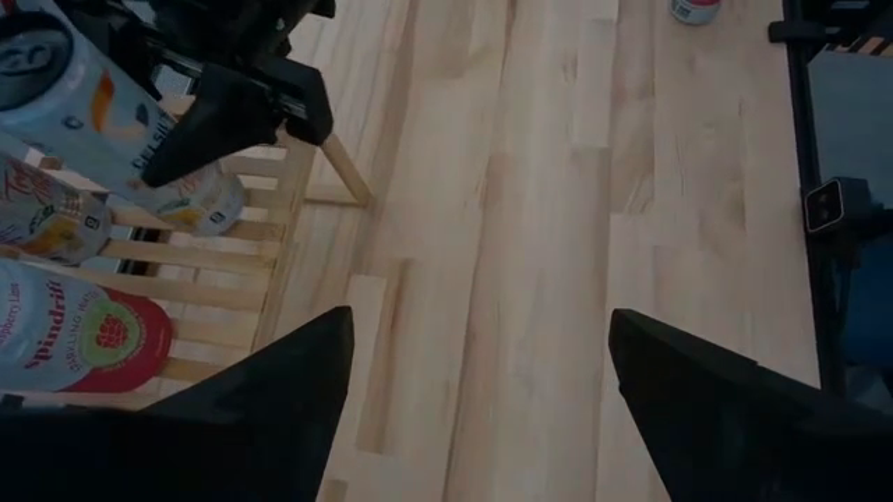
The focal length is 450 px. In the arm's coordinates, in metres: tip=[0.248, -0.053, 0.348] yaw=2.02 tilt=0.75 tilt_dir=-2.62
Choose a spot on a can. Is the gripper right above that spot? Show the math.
Can: at (85, 333)
Spot straight below the gripper: (490, 419)
Gap right in the picture ≈ -0.224 m
Gap up in the picture ≈ 0.033 m
Picture right, in the arm's axes = (cos(yaw), sin(yaw)) = (cos(2.02), sin(2.02)) = (-0.434, 0.901)
Picture up, in the arm's axes = (-sin(yaw), cos(yaw)) = (-0.901, -0.434)
Move = gap right × picture right + gap up × picture up = -0.224 × (-0.434, 0.901) + 0.033 × (-0.901, -0.434) = (0.067, -0.216) m
Target = tip + move = (0.248, -0.053) + (0.067, -0.216) = (0.315, -0.269) m
Length of the move = √(0.067² + (-0.216)²) = 0.226 m
Lined up (within 0.02 m)? 0.226 ≥ 0.02, so no
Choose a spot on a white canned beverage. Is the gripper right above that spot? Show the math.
White canned beverage: at (78, 110)
Spot straight below the gripper: (490, 419)
Gap right in the picture ≈ -0.181 m
Gap up in the picture ≈ 0.115 m
Picture right, in the arm's axes = (cos(yaw), sin(yaw)) = (cos(2.02), sin(2.02)) = (-0.434, 0.901)
Picture up, in the arm's axes = (-sin(yaw), cos(yaw)) = (-0.901, -0.434)
Move = gap right × picture right + gap up × picture up = -0.181 × (-0.434, 0.901) + 0.115 × (-0.901, -0.434) = (-0.025, -0.213) m
Target = tip + move = (0.248, -0.053) + (-0.025, -0.213) = (0.223, -0.266) m
Length of the move = √((-0.025)² + (-0.213)²) = 0.214 m
Lined up (within 0.02 m)? 0.214 ≥ 0.02, so no
